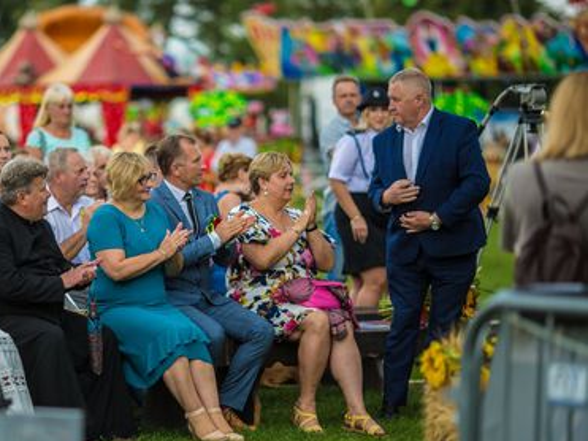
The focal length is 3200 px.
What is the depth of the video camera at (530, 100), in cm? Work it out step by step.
Opposite edges: (514, 91), (546, 91)
Physical size: about 18.9 cm
Size in pixels = 546 - 514 = 32 px
Distance = focal length * physical size / size in pixels = 3200 * 18.9 / 32 = 1890.0 cm
